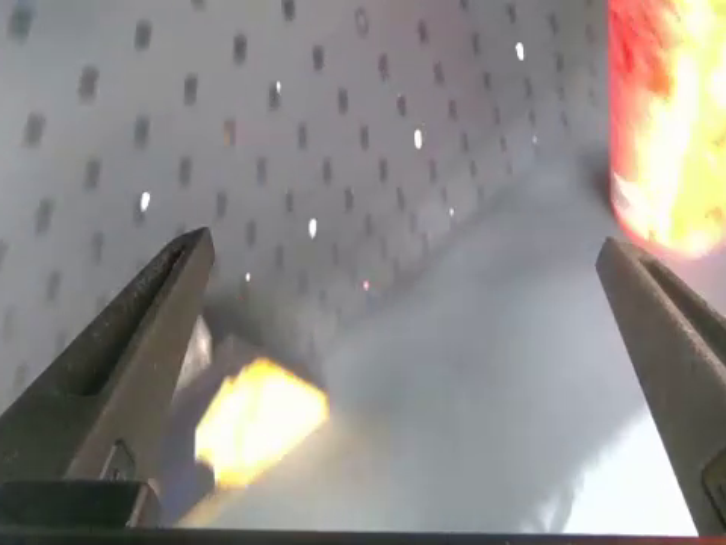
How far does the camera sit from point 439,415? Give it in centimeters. Somewhere near 28.6 cm.
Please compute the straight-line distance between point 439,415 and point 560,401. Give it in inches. 2.6 in or so.
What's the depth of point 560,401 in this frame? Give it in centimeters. Its depth is about 26.3 cm.
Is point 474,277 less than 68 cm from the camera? yes
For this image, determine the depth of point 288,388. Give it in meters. Close to 0.323 m.
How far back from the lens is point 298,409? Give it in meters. I'd estimate 0.323 m.
